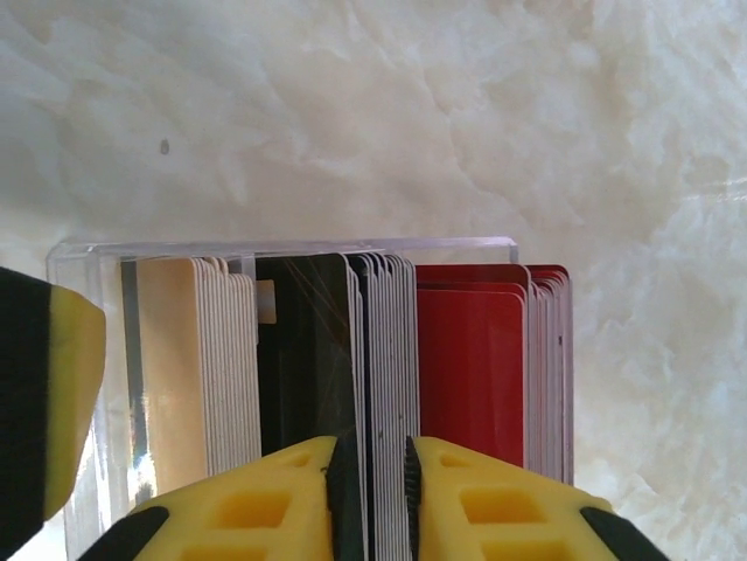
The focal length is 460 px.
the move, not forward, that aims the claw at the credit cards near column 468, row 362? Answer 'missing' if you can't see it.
2.0 cm to the right and 1.4 cm up.
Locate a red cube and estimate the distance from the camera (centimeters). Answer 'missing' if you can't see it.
missing
